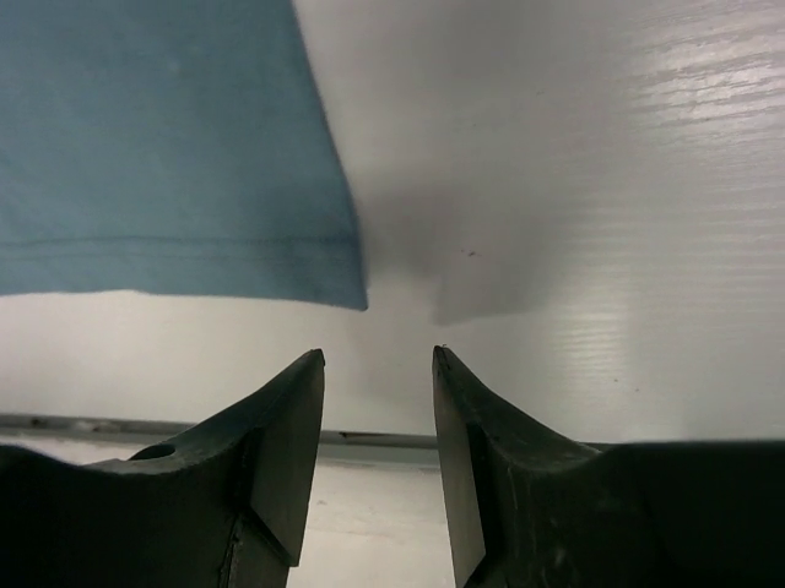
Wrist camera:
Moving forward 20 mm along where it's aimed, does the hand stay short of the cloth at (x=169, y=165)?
yes
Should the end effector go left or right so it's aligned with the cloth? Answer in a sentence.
I'd say left.
